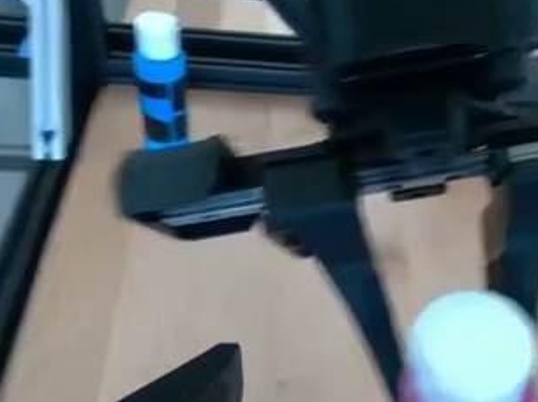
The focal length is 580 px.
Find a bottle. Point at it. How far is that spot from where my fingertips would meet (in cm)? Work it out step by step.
Where the fingertips would meet: at (400, 370), depth ≈ 10.9 cm
Bottle: at (157, 57), depth ≈ 37.9 cm
Forward = object depth − fingertip depth = 37.9 − 10.9 = 27.0 cm
Right of the fingertips ≈ -13.5 cm
Down from the fingertips ≈ -16.1 cm
Distance = √(forward² + right² + down²) = √(27.0² + (-13.5)² + (-16.1)²) = 34.2 cm
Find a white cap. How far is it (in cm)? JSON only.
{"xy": [471, 344], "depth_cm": 12.5}
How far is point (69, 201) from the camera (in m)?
0.392
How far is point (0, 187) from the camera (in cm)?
151.9
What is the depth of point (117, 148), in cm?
43.6
